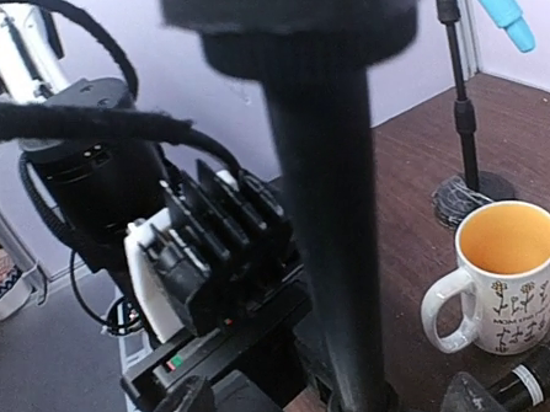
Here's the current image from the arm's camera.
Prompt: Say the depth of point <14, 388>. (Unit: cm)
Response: ~52 centimeters

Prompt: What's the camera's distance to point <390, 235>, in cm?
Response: ~52 centimeters

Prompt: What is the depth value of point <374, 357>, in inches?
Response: ~3 inches

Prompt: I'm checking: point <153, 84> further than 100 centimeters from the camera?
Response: no

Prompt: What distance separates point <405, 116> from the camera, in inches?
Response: ~30 inches

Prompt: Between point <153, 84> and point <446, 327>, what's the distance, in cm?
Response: ~56 centimeters

